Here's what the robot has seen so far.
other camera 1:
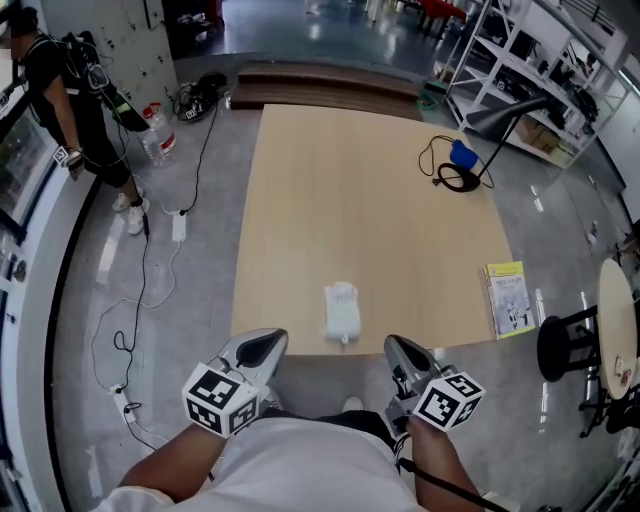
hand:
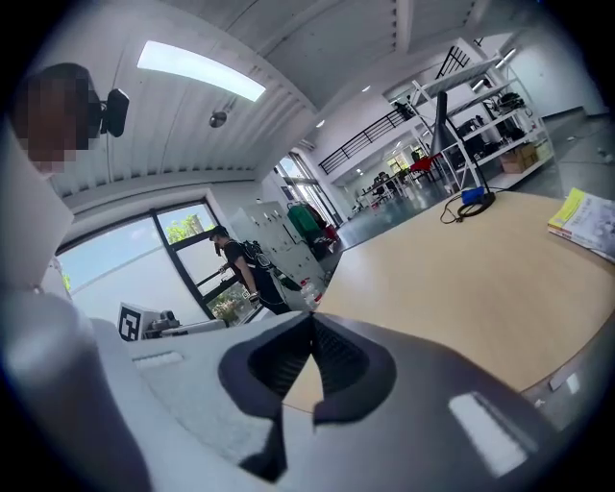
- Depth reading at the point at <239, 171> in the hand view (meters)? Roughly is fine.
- 2.6m.
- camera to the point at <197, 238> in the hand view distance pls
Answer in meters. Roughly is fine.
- 1.8m.
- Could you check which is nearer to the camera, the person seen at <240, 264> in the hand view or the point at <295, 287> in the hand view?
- The person seen at <240, 264> in the hand view.
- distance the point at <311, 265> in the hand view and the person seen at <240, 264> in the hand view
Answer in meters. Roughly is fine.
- 1.3m.
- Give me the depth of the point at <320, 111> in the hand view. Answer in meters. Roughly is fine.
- 1.9m.
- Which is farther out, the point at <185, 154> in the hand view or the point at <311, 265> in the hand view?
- The point at <311, 265> in the hand view.
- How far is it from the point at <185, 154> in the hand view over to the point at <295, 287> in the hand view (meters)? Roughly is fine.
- 2.3m.
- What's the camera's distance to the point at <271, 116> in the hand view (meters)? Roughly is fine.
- 1.7m.
